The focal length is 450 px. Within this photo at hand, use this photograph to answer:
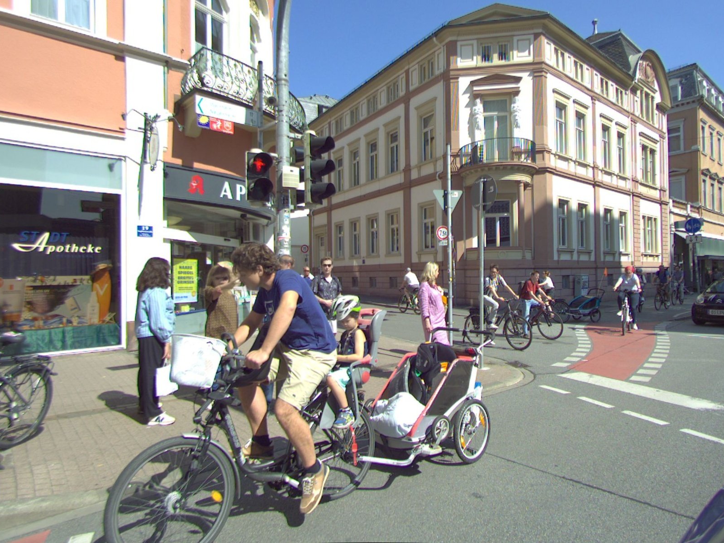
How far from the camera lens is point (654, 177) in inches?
1109

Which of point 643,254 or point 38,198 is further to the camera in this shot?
point 643,254

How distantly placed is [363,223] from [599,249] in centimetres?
1280

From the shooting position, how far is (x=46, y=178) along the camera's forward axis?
8.14 meters

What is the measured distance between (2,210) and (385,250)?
18.1 meters

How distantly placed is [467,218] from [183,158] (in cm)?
1312

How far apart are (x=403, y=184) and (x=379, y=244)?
3.87m

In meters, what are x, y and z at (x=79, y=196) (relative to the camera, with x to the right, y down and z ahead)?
(-5.50, -1.41, 8.91)

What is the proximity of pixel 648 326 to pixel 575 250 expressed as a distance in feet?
26.8

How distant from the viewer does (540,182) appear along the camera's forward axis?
1908 cm

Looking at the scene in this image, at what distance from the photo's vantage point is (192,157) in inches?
385

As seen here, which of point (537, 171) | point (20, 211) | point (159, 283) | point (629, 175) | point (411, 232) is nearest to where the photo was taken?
point (159, 283)

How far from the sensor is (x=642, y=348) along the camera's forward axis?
29.5ft

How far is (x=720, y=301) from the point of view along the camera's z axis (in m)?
12.9

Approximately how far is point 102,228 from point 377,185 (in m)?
17.6

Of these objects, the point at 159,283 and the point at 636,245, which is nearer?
the point at 159,283

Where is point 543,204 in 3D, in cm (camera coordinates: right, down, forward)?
(781, -277, 1907)

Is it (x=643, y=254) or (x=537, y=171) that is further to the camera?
(x=643, y=254)

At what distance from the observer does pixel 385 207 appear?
2454cm

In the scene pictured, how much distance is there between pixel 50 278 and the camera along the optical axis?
8.66m

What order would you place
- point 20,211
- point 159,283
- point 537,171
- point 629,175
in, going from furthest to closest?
1. point 629,175
2. point 537,171
3. point 20,211
4. point 159,283

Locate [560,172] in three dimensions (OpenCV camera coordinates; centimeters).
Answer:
(897, -428, 1992)

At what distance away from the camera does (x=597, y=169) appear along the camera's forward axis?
73.1 feet
